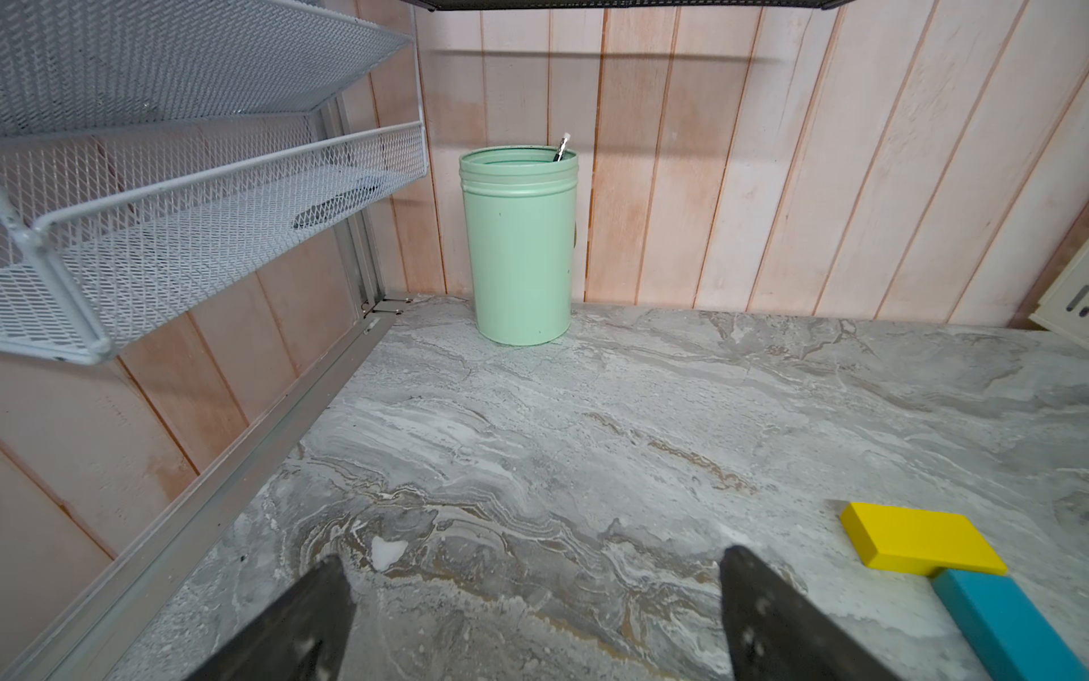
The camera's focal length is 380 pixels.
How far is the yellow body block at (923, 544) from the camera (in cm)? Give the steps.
True size ~ 3.5 cm
Edge pixels: (920, 574), (927, 511)
Size in pixels = sqrt((927 - 920)**2 + (574 - 511)**2) = 63 px
Depth = focal length * true size / size in pixels = 380 * 3.5 / 63 = 21.1 cm
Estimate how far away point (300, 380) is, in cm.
36.1
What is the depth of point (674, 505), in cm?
24.4
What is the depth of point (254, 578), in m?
0.213
